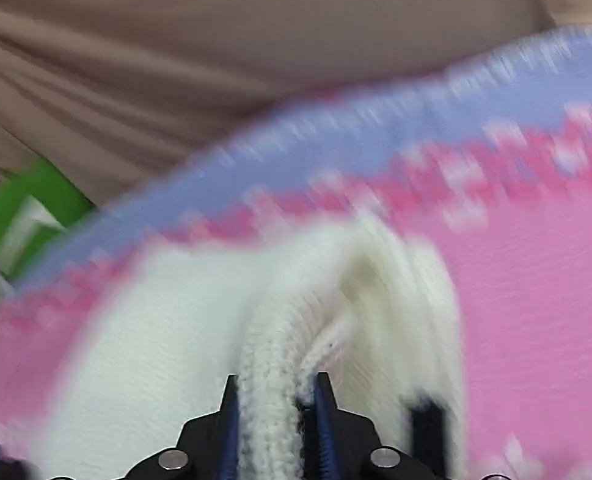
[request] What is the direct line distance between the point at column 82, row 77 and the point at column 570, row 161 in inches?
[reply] About 30.0 inches
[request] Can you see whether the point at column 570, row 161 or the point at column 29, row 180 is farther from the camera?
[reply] The point at column 29, row 180
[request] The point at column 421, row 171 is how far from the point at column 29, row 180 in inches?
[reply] About 34.8 inches
